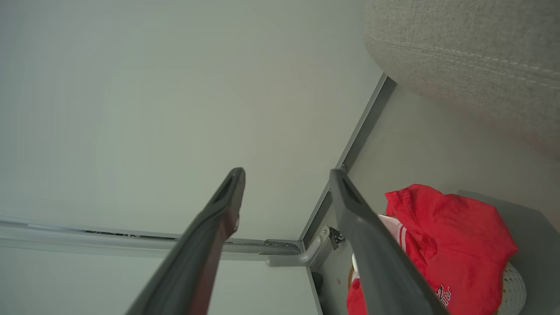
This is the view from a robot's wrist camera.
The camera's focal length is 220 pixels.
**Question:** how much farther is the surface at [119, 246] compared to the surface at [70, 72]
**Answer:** 22.5 cm

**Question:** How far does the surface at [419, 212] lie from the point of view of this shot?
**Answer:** 34.2 cm

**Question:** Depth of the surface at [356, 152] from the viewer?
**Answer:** 80.3 cm

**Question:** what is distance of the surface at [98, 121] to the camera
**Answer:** 56.0 cm

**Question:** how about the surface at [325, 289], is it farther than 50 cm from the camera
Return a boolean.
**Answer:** true

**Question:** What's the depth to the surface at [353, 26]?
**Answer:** 54.9 cm

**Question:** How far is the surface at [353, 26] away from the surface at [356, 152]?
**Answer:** 42.3 cm

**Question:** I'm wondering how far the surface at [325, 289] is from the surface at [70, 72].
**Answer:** 105.6 cm

